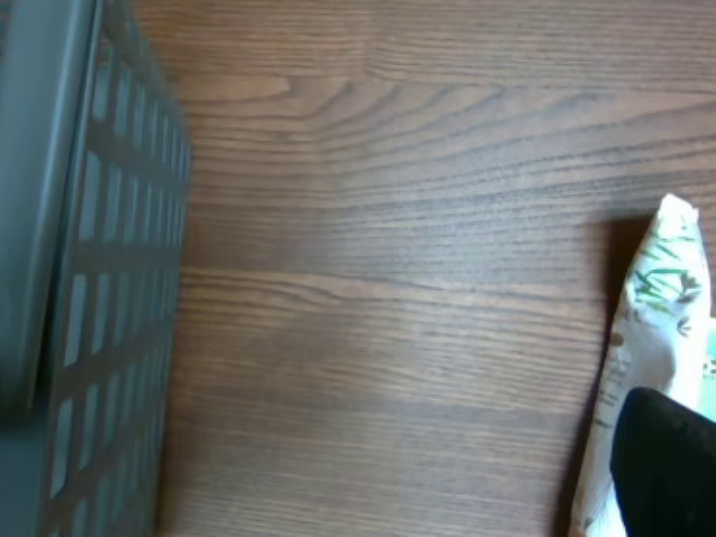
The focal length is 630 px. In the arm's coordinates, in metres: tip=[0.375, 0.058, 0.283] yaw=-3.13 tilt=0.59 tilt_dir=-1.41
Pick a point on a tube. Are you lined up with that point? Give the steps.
Tube: at (645, 357)
Where the gripper would land: (316, 315)
Offset right in the picture ≈ 0.174 m
Offset up in the picture ≈ -0.017 m
Picture right, in the arm's axes = (cos(yaw), sin(yaw)) = (cos(-3.13), sin(-3.13)) = (-1.000, -0.012)
Picture up, in the arm's axes = (-sin(yaw), cos(yaw)) = (0.012, -1.000)
Move = offset right × picture right + offset up × picture up = 0.174 × (-1.000, -0.012) + (-0.017) × (0.012, -1.000) = (-0.174, 0.015) m
Goal = tip + move = (0.375, 0.058) + (-0.174, 0.015) = (0.201, 0.073) m
Length of the move = √((-0.174)² + 0.015²) = 0.175 m
Lined up (within 0.02 m)? 0.175 ≥ 0.02, so no
